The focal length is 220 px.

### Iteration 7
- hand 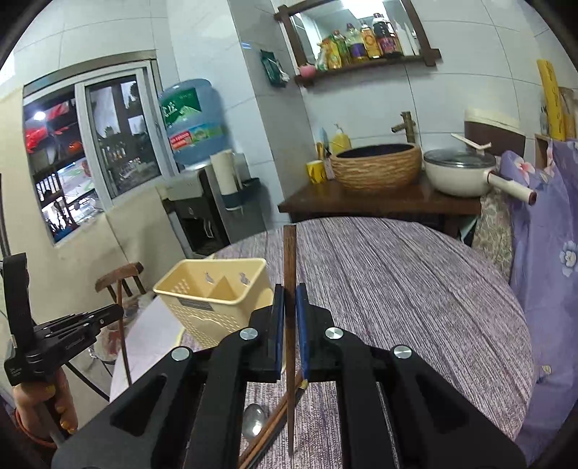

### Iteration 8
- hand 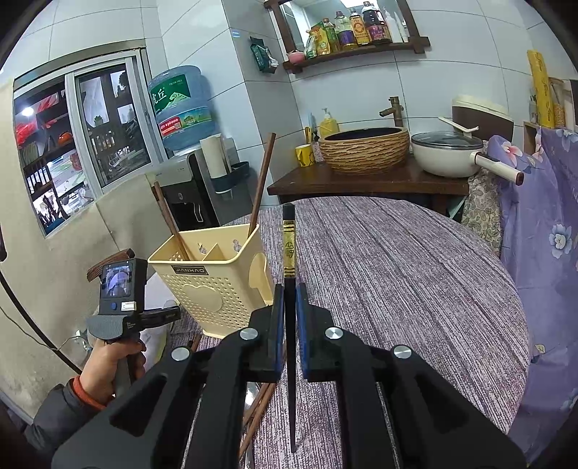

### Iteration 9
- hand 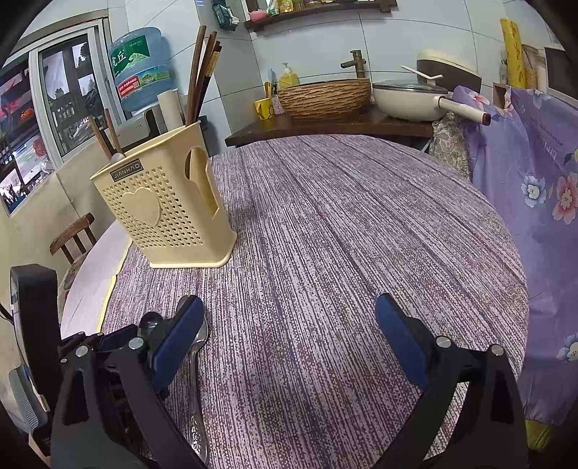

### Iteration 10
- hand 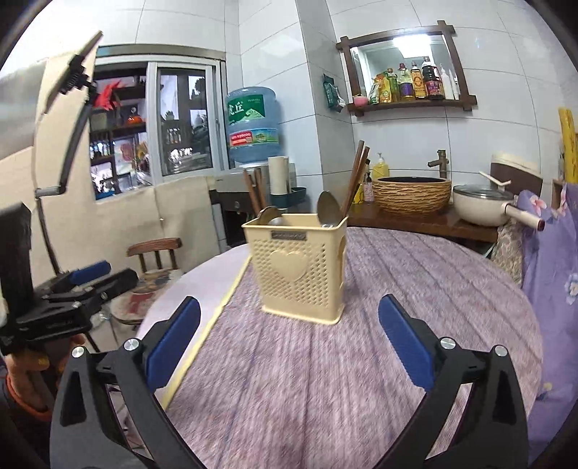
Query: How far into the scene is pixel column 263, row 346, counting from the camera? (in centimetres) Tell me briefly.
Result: I'd say 28 cm.
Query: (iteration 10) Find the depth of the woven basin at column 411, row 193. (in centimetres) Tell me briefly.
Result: It's about 75 cm away.
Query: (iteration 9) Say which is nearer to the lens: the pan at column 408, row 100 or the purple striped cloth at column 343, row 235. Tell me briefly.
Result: That's the purple striped cloth.
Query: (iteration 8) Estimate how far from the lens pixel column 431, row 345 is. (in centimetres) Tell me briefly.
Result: 20 cm.
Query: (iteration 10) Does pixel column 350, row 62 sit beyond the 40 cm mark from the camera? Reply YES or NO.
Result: YES.
